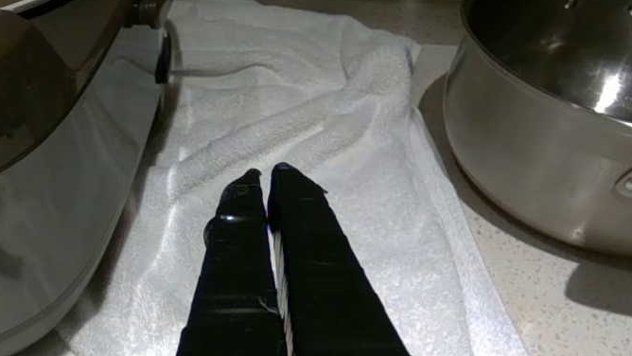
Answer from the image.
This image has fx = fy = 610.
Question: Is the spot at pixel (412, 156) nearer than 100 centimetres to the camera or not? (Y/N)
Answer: Y

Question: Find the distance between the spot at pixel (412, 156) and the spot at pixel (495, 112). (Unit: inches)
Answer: 3.3 inches

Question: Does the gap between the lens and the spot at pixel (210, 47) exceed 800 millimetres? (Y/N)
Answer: N

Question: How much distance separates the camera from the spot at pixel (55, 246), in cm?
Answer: 27.6 centimetres

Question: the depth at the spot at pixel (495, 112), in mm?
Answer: 426 millimetres

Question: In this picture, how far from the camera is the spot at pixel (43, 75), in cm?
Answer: 23.7 centimetres

